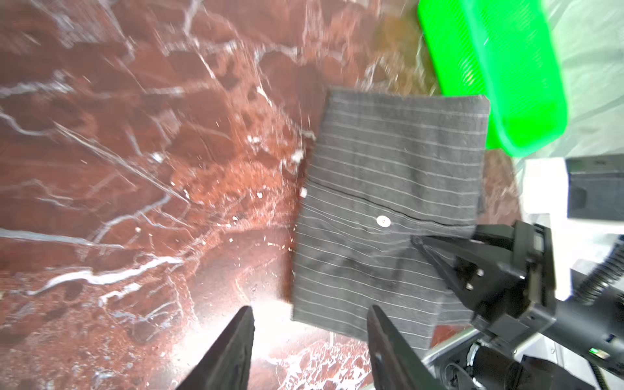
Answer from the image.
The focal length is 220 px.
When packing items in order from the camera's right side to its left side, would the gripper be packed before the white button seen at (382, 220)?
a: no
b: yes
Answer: a
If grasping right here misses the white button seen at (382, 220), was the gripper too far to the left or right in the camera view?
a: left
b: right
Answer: a
